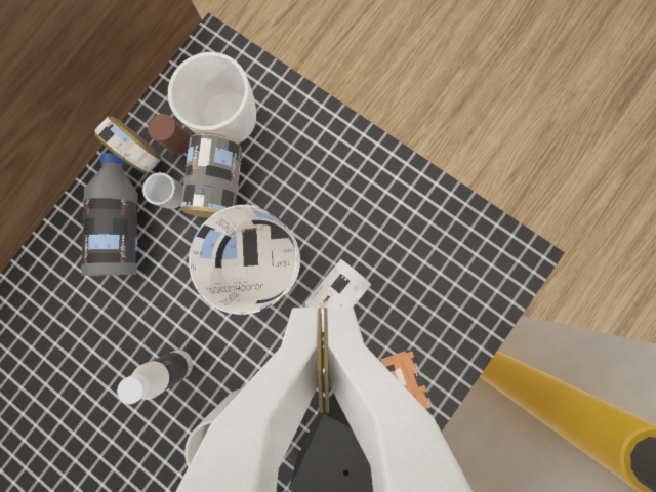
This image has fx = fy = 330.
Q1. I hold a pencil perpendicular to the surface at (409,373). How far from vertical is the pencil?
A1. 0 degrees

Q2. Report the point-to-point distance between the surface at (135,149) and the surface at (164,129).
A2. 4.9 centimetres

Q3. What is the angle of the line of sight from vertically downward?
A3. 6 degrees

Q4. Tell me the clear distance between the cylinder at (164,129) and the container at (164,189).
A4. 4.3 centimetres

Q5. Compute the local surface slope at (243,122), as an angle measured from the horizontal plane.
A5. 85 degrees

